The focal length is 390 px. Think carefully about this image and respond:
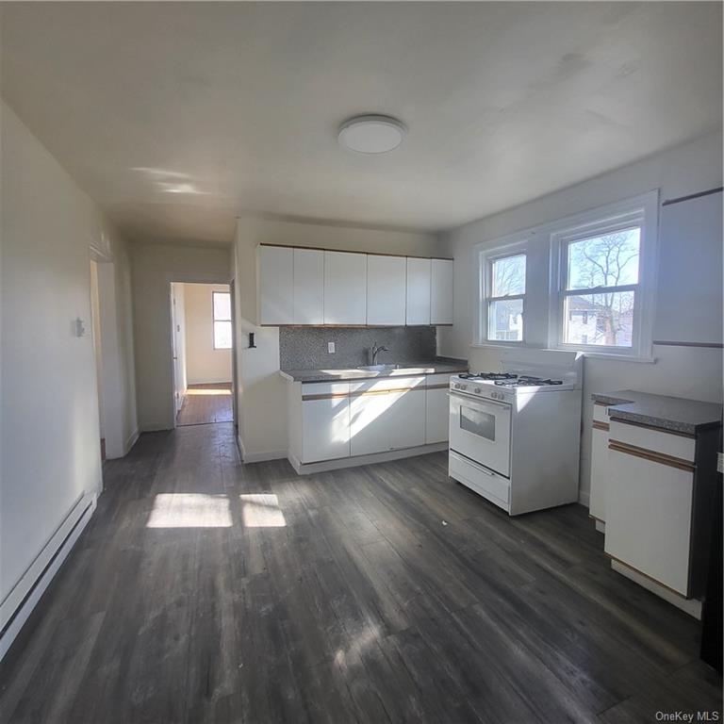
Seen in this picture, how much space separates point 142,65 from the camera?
5.17 ft

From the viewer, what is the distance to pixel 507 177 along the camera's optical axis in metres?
2.83

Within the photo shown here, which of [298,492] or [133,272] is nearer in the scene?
[298,492]

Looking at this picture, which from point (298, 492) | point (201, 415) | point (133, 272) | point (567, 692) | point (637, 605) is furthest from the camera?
point (201, 415)

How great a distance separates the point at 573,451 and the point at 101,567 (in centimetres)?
324

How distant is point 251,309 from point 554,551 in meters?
3.20

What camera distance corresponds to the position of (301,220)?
396cm

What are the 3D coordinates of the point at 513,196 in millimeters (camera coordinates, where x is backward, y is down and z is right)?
(-3262, -1379, 1261)

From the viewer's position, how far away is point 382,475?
11.8ft

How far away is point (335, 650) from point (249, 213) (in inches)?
137

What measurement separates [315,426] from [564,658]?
241 centimetres

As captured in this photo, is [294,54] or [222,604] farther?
[222,604]

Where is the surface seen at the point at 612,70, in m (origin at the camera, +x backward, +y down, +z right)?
(-1.62, -1.20, 1.03)

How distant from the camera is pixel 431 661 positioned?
1.61 meters

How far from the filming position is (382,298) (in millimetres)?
4125

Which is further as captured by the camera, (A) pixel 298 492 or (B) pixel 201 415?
(B) pixel 201 415

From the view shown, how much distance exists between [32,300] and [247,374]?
198cm

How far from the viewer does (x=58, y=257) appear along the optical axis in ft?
8.15

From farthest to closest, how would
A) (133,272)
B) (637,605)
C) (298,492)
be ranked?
(133,272), (298,492), (637,605)

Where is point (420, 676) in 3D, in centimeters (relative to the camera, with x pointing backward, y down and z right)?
(-154, 124, 23)

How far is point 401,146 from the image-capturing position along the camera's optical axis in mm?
2312

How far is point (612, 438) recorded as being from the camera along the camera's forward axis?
215cm

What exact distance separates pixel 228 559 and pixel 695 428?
2520mm
